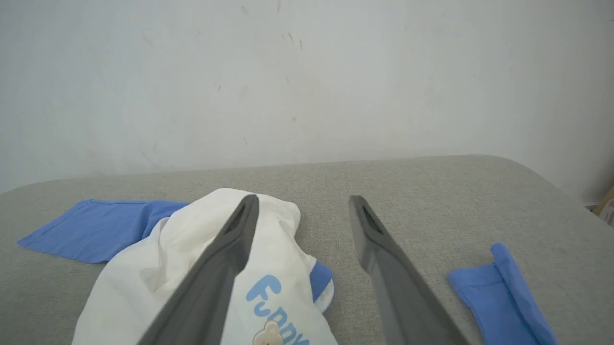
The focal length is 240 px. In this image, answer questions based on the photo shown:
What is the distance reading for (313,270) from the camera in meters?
0.212

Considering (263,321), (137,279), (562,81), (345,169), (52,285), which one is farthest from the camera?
(562,81)

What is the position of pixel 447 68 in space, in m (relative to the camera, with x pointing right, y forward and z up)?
(0.295, 0.479, 0.216)

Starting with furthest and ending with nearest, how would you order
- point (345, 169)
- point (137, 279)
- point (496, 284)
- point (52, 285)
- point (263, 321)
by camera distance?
point (345, 169), point (52, 285), point (496, 284), point (137, 279), point (263, 321)

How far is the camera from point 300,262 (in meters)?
0.187

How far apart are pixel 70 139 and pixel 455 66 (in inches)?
36.11

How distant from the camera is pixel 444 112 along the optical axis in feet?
1.756

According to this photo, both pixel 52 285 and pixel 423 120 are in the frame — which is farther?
pixel 423 120

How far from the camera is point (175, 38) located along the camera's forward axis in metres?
0.449

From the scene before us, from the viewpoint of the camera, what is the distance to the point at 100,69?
1.577ft

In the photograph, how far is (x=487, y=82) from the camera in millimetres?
494

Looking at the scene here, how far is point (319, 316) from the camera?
172 mm

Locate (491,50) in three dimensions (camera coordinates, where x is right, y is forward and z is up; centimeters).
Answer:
(37.4, 45.7, 24.6)

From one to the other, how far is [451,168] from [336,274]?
30.3cm

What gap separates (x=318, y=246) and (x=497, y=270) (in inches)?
7.03

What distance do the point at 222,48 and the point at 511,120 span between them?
0.668 metres

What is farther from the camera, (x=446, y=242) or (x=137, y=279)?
(x=446, y=242)

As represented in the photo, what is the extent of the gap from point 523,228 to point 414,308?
327 mm

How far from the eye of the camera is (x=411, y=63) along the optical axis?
1.559ft

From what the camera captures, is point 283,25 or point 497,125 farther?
point 497,125

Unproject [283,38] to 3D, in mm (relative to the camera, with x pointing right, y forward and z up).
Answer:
(-41, 451, 259)

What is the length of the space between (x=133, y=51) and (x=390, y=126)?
22.37 inches

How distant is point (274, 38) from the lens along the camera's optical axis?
0.451m
